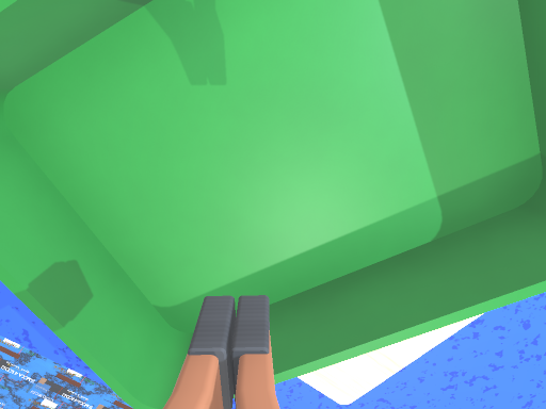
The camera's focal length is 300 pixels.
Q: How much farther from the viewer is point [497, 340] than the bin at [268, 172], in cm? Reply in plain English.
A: Along the optical axis, point [497, 340] lies beyond the bin at [268, 172] by 6.3 centimeters.
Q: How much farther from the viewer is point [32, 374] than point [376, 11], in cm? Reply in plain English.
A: Along the optical axis, point [32, 374] lies beyond point [376, 11] by 109.8 centimeters.
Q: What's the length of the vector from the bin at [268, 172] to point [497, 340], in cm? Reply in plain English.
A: The bin at [268, 172] and point [497, 340] sit about 25.3 centimeters from each other.
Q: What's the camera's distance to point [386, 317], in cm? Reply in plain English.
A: The camera's distance to point [386, 317] comes out to 17.9 centimeters.
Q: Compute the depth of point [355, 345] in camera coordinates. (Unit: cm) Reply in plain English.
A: The estimated depth of point [355, 345] from the camera is 17.3 centimeters.
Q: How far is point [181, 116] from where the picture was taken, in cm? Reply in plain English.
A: Point [181, 116] lies at roughly 18.3 centimeters from the camera.
